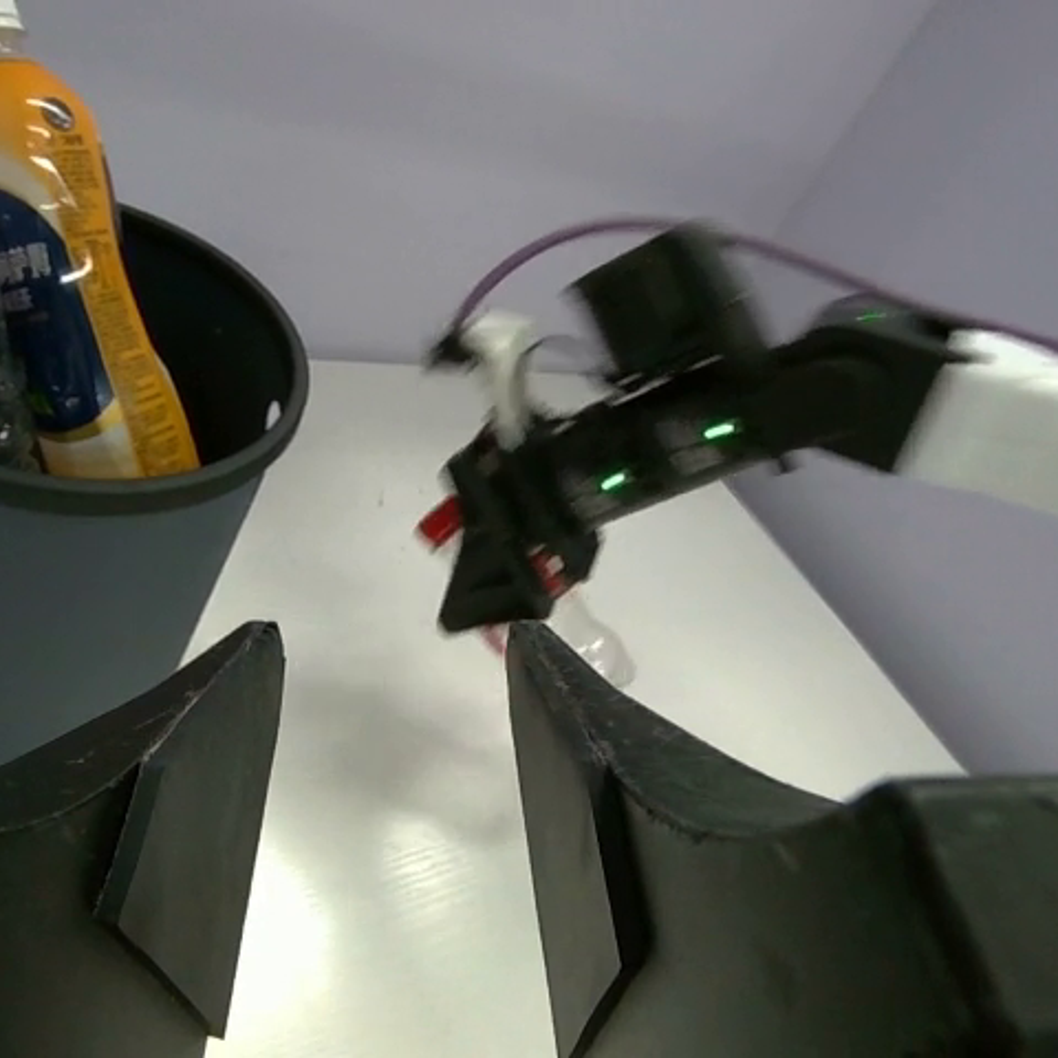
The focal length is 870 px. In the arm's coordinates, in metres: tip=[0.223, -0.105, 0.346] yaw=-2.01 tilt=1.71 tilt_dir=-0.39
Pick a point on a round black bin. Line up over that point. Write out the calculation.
Round black bin: pixel (14, 600)
Spot straight below the gripper: below the image
Error right in the image ≈ -0.091 m
Error up in the image ≈ 0.116 m
Image right, in the arm's axes = (cos(yaw), sin(yaw)) = (cos(-2.01), sin(-2.01)) = (-0.425, -0.905)
Image up, in the arm's axes = (-sin(yaw), cos(yaw)) = (0.905, -0.425)
Move = error right × image right + error up × image up = -0.091 × (-0.425, -0.905) + 0.116 × (0.905, -0.425) = (0.144, 0.033) m
New position = tip + move = (0.223, -0.105) + (0.144, 0.033) = (0.367, -0.072) m
Length of the move = √(0.144² + 0.033²) = 0.148 m
Lined up before moving (within 0.02 m)? 0.148 ≥ 0.02, so no
